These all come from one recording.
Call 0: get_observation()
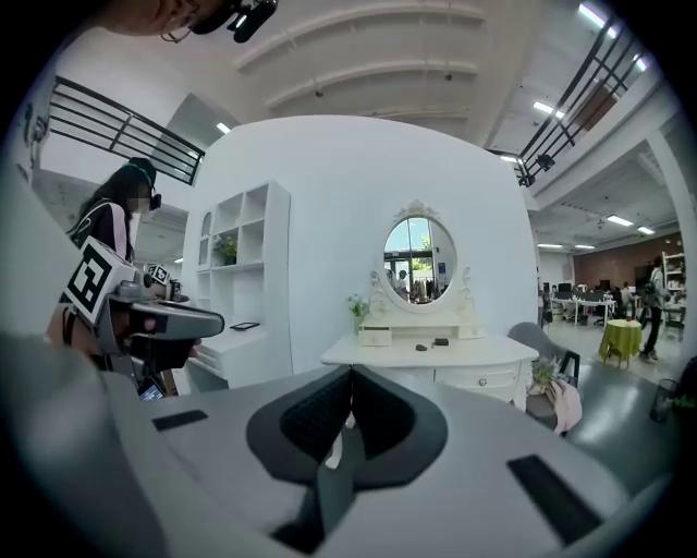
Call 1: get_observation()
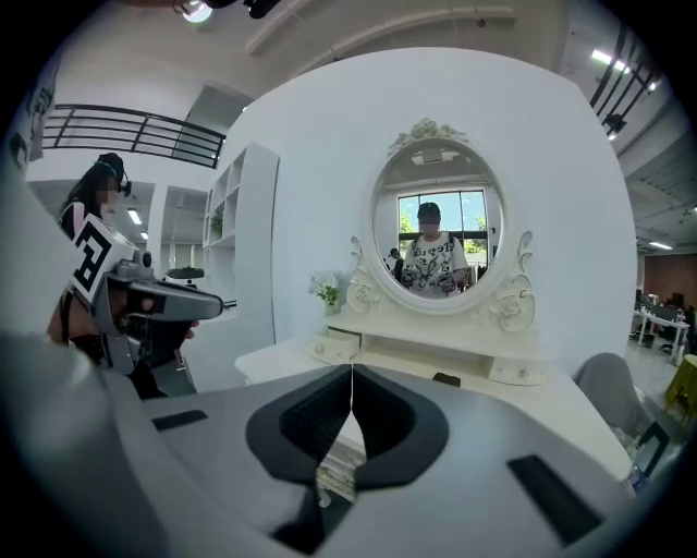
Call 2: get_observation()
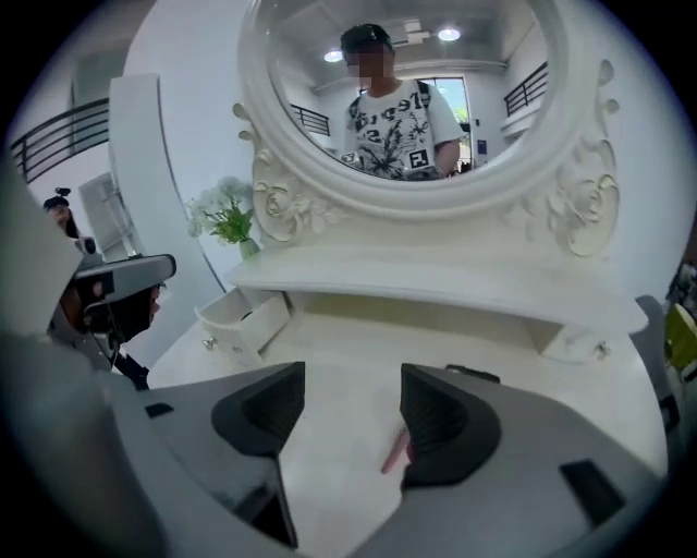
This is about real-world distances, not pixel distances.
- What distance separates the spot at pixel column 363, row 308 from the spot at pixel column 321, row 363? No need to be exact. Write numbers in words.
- One hundred fifteen millimetres.
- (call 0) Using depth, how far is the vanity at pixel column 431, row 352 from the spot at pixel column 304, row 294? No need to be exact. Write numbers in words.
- Nine hundred thirty-nine millimetres.
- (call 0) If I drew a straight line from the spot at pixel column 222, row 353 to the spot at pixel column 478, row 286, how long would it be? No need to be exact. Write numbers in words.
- One thousand five hundred nineteen millimetres.
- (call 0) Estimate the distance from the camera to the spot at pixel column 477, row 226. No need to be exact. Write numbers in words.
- Nine hundred millimetres.
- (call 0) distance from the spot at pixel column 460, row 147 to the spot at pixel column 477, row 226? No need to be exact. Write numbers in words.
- Six hundred ninety-six millimetres.
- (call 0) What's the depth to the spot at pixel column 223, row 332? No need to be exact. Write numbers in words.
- Nine hundred ninety-three millimetres.
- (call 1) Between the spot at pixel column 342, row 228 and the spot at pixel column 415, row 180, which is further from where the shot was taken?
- The spot at pixel column 342, row 228.
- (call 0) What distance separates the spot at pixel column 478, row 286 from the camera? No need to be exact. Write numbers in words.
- Eight hundred eighty-three millimetres.
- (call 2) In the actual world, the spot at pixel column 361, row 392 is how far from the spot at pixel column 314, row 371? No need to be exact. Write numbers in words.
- Seventy millimetres.
